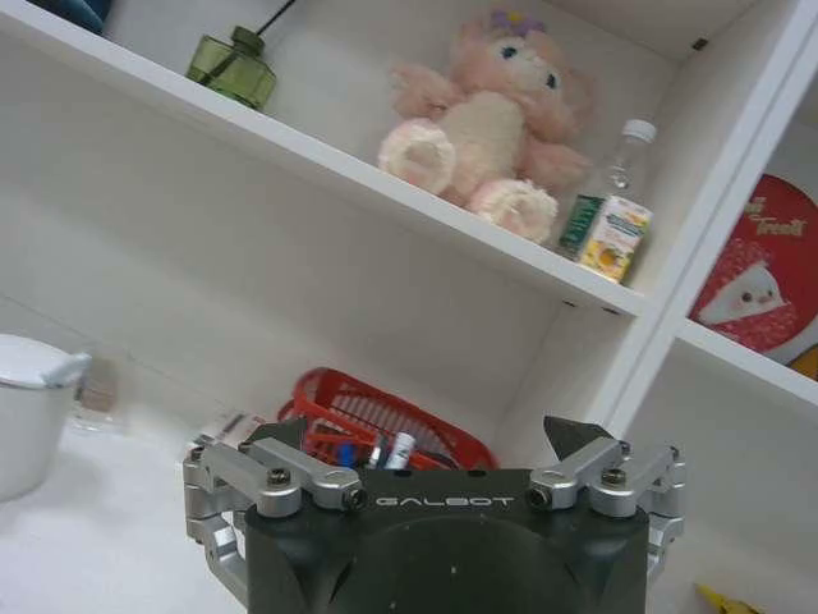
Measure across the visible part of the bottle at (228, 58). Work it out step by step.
Actual size ≈ 10.0 cm
Opposite edges: (198, 44), (275, 81)
Size in pixels = sqrt((275 - 198)^2 + (81 - 44)^2) = 85 px
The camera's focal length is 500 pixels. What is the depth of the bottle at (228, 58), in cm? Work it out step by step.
Depth = focal length * actual size / size in pixels = 500 * 10.0 / 85 = 58.8 cm
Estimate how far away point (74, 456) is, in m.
0.441
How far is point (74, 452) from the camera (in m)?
0.446
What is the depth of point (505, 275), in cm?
64.8
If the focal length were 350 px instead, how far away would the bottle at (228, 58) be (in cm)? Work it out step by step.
Depth = focal length * actual size / size in pixels = 350 * 10.0 / 85 = 41.2 cm
